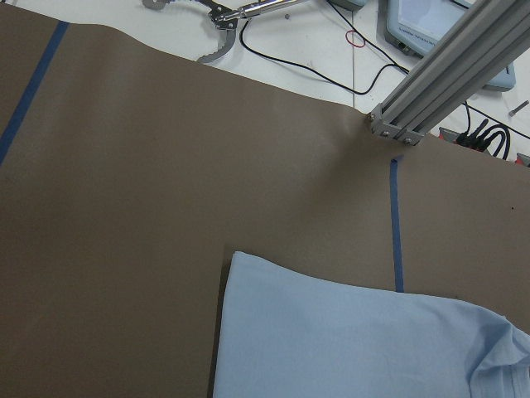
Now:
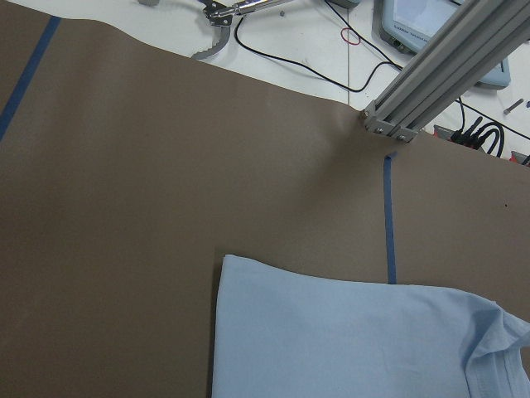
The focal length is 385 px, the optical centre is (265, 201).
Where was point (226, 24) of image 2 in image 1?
[231, 27]
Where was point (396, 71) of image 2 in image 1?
[401, 74]
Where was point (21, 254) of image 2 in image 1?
[30, 259]
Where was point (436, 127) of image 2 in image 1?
[441, 129]
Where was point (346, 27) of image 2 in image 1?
[351, 30]
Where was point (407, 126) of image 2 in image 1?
[414, 129]
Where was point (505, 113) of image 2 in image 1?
[510, 114]
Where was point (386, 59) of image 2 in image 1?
[391, 61]
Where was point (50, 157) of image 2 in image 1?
[58, 161]
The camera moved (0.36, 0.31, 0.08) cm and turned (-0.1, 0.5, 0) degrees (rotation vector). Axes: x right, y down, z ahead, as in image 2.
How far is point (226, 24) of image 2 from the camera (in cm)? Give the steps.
Match in image 1: (231, 27)
Lens distortion: small
With the camera's turn undone = (231, 27) rotated by (0.1, -0.5, 0) degrees = (228, 26)
Parallax in x = 228 - 226 = 2 px, too small to triangulate
Estimated depth ≈ 61.3 cm
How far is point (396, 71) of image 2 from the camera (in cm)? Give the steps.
Match in image 1: (401, 74)
Lens distortion: small
With the camera's turn undone = (401, 74) rotated by (0.1, -0.5, 0) degrees = (397, 74)
Parallax in y = 74 - 71 = 3 px, too small to triangulate
Estimated depth ≈ 72.9 cm
